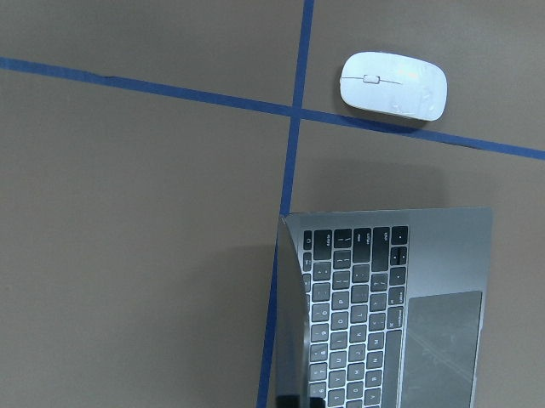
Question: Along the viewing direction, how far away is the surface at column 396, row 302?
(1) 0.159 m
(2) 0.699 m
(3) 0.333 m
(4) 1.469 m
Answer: (3)

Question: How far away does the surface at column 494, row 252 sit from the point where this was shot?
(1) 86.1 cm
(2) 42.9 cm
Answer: (2)

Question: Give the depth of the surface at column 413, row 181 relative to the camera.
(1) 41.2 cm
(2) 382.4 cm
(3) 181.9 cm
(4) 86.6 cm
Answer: (1)

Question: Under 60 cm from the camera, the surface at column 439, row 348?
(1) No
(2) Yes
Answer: (2)

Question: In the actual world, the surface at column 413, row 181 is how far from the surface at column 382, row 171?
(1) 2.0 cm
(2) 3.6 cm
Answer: (2)

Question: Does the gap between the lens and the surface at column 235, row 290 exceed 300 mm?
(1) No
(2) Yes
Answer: (2)

